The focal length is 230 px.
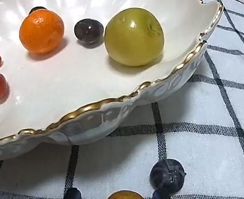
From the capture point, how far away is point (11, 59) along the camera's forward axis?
223 mm

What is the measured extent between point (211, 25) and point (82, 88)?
0.11 m

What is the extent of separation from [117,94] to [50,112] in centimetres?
5.2

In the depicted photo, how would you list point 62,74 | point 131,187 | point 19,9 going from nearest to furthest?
1. point 131,187
2. point 62,74
3. point 19,9

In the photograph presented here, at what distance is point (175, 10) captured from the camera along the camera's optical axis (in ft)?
0.67

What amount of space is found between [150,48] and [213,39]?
0.10 metres

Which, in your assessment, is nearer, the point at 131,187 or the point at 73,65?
the point at 131,187

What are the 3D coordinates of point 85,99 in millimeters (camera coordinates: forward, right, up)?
(175, -28, 0)

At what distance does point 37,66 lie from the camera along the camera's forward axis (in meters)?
0.21

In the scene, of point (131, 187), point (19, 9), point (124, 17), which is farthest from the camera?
point (19, 9)

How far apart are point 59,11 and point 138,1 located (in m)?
0.10

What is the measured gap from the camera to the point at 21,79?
19.8 centimetres

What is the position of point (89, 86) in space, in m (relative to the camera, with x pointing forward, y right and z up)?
(0.183, -0.026, 0.011)

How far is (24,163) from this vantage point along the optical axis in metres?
0.15

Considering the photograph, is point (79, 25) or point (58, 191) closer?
point (58, 191)

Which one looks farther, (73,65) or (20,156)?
(73,65)

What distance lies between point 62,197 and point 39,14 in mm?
159

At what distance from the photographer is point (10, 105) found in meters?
0.18

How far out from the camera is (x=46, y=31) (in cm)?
19.5

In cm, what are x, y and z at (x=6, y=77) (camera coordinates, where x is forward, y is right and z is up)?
(20.4, -11.2, 2.5)

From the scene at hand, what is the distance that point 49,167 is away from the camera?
145mm

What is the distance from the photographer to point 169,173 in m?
0.12
